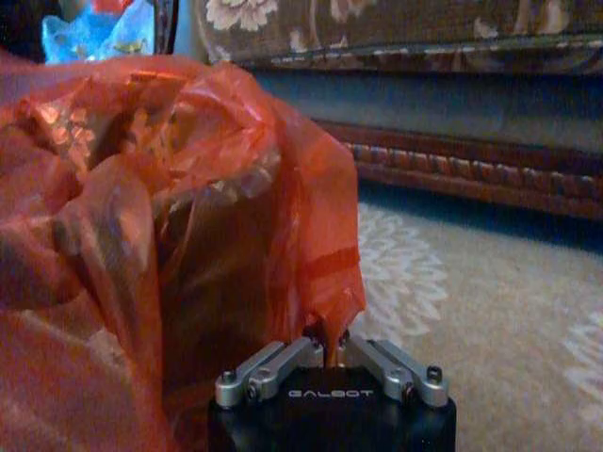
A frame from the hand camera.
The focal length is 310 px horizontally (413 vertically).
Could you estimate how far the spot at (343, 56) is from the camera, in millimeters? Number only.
556
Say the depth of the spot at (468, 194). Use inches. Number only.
23.1
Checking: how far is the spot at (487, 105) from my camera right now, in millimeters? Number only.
546
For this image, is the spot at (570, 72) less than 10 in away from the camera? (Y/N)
N
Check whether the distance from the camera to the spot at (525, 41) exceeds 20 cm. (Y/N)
Y
